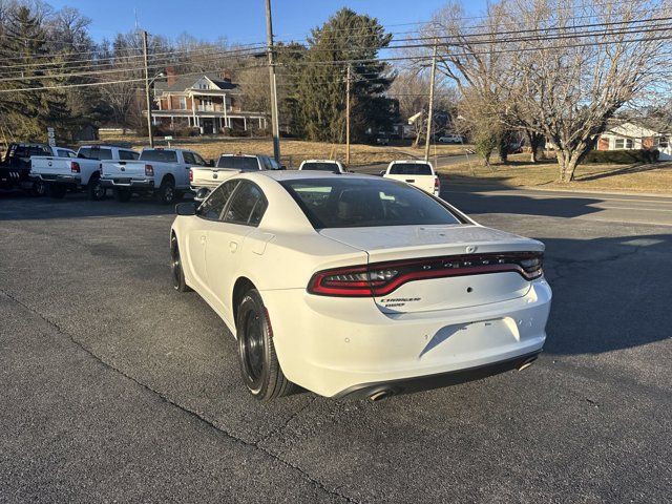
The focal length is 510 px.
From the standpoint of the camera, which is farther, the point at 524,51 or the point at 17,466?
the point at 524,51

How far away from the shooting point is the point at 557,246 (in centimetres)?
991

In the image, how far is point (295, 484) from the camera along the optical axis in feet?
8.68

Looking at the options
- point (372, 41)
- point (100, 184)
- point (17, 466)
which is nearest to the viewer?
point (17, 466)

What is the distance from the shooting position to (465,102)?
3519cm

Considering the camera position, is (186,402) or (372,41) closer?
(186,402)

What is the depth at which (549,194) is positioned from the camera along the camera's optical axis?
24500 millimetres

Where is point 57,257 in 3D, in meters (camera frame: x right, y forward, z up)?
(-4.41, 8.02, -0.09)

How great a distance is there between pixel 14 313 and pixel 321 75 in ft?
188

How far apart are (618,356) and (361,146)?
57.1 m

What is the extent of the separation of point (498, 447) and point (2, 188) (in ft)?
70.4

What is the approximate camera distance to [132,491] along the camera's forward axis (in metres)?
2.56

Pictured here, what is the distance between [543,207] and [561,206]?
1.03 metres

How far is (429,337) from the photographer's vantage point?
2881 millimetres

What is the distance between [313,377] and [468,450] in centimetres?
101

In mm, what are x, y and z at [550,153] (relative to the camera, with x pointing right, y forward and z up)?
(27003, 63719, 12346)

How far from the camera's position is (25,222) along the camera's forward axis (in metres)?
12.1

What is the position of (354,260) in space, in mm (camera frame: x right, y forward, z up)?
(103, 2842, -50)

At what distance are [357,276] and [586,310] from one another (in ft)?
13.0

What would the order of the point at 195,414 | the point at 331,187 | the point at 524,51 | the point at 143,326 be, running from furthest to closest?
the point at 524,51 → the point at 143,326 → the point at 331,187 → the point at 195,414

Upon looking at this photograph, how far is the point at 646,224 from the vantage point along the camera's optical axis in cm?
1366

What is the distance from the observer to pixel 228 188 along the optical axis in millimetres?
4883

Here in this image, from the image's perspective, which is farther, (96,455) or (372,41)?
(372,41)
